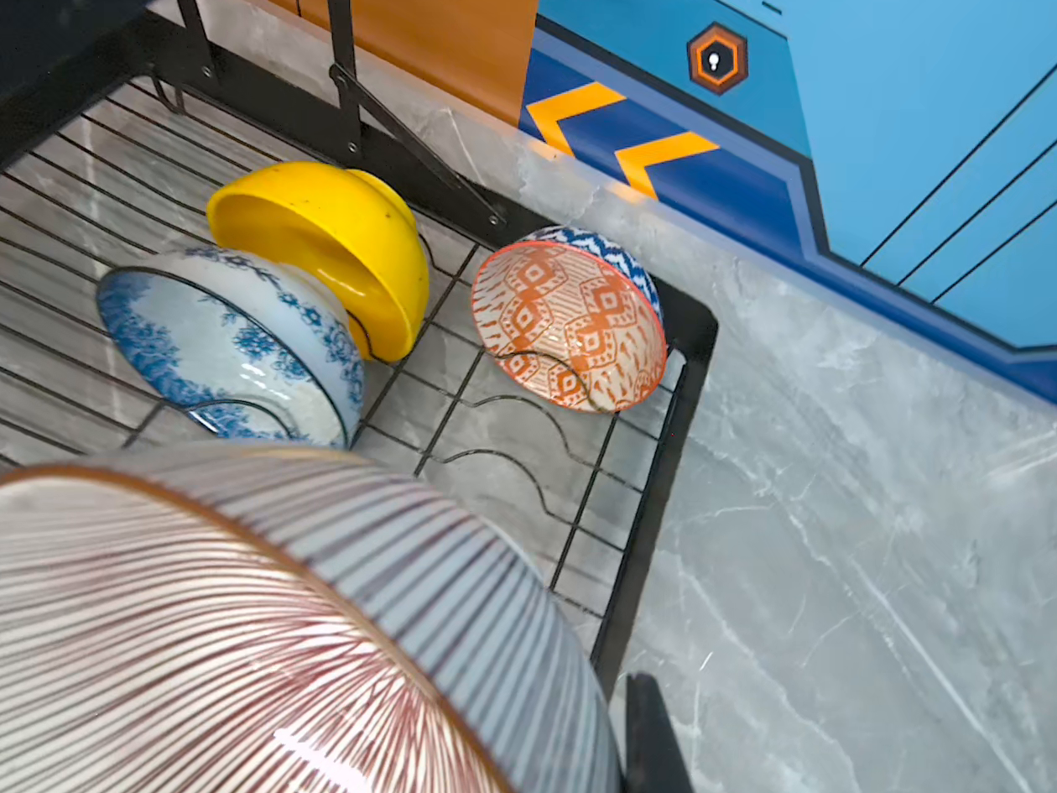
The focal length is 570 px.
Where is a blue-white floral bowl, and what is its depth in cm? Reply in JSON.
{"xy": [264, 315], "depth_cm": 22.2}
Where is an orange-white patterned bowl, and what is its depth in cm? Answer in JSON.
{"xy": [560, 298], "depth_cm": 36.3}
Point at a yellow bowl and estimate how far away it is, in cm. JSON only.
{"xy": [320, 217], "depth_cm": 25.0}
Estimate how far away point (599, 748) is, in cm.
7.3
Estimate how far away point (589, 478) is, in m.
0.353
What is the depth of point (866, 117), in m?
0.401
